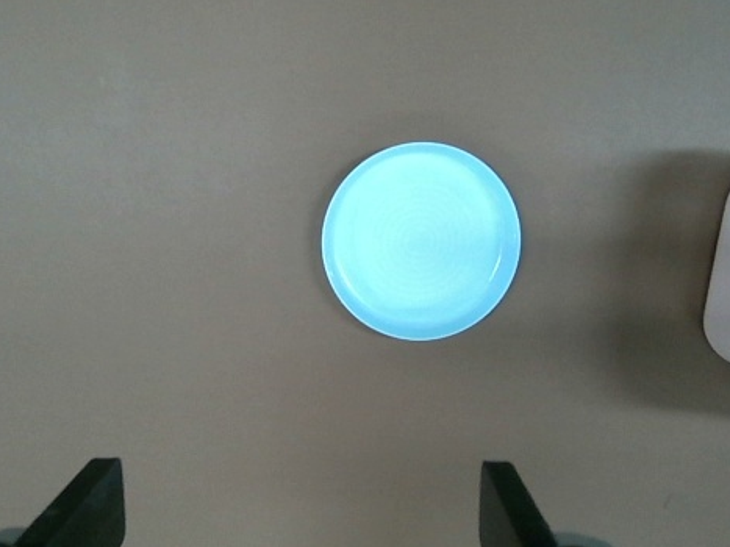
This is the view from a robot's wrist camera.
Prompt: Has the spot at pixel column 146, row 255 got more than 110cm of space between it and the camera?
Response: No

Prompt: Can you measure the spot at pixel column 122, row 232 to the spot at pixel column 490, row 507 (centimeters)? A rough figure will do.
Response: Approximately 51cm

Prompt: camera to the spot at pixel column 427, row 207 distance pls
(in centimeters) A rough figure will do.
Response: Approximately 58cm

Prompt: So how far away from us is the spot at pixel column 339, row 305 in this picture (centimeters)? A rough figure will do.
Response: Approximately 59cm

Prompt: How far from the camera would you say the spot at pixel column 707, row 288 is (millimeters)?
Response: Approximately 608mm

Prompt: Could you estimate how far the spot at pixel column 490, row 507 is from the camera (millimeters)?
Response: Approximately 144mm

